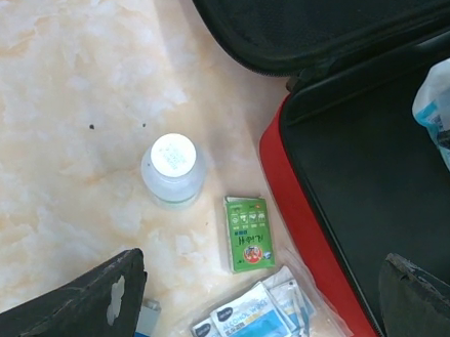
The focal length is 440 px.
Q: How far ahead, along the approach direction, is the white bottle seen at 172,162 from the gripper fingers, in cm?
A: 12.1cm along the approach axis.
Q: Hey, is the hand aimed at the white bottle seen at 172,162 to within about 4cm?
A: No
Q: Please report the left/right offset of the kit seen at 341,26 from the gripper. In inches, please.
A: 2.4in to the right, more or less.
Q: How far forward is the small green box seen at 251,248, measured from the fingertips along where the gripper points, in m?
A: Roughly 0.128m ahead of the tips.
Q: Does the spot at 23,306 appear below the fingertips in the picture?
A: Yes.
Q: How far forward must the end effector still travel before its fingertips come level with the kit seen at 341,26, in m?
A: About 0.230m along the axis.
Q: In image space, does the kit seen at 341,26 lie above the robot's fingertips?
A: Yes.
